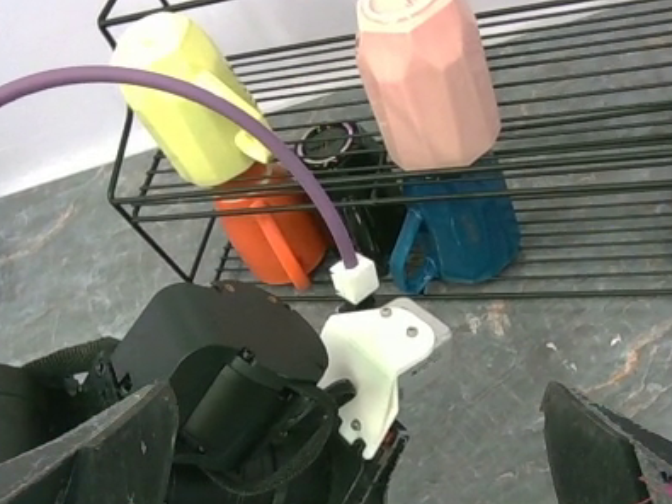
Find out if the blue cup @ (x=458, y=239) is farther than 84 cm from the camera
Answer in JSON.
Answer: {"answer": false}
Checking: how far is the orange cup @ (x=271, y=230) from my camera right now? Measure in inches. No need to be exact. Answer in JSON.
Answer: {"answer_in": 22}
